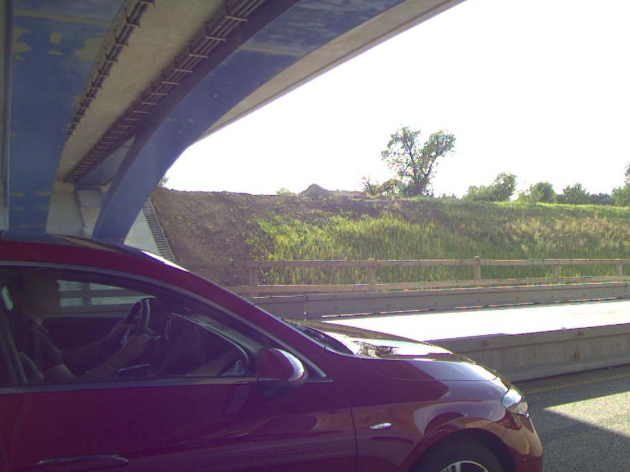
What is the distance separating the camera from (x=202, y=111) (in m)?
21.5

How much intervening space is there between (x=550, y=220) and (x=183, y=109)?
59999 mm

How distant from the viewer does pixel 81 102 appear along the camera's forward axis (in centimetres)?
2146

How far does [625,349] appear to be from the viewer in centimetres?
683

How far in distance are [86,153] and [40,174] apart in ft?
21.5

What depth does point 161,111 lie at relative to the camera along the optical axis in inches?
848

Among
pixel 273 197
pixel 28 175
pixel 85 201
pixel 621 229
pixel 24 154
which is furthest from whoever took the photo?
pixel 621 229

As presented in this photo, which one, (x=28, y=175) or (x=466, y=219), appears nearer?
(x=28, y=175)

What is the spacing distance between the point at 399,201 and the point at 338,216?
32.4 ft

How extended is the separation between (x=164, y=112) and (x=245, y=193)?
109 ft

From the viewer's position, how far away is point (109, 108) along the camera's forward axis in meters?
24.3

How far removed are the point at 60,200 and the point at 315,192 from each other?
24.8 meters

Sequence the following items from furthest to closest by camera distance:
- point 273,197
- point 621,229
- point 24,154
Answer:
point 621,229 → point 273,197 → point 24,154

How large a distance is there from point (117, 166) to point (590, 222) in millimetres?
63423

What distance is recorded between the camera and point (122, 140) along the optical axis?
2897 cm

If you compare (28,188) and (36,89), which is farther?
(28,188)

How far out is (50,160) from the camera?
26138 millimetres

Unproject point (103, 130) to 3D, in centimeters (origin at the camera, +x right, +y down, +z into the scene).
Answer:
(-1076, -517, 2899)

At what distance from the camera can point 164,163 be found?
28641 mm

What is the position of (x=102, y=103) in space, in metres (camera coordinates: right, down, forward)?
(-8.67, -5.19, 23.29)

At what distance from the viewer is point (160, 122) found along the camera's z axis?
887 inches

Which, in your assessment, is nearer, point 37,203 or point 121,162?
point 121,162

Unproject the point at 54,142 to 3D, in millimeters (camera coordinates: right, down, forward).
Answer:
(-10906, -3774, 23980)
